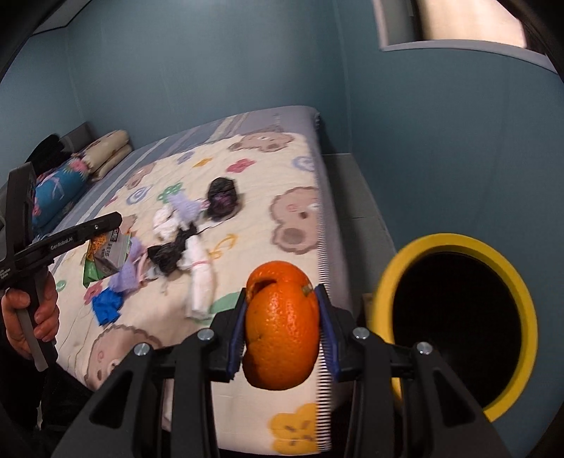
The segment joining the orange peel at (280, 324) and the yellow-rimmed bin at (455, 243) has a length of 309 mm.
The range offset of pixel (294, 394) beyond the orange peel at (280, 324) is 87 mm.
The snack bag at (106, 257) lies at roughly 175 mm from the camera.
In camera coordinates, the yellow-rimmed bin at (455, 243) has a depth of 248 mm.
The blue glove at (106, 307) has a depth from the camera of 285 mm.
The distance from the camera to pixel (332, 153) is 1751 mm.
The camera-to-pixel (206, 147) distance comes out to 776 mm.
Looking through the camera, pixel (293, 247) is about 331 mm away.
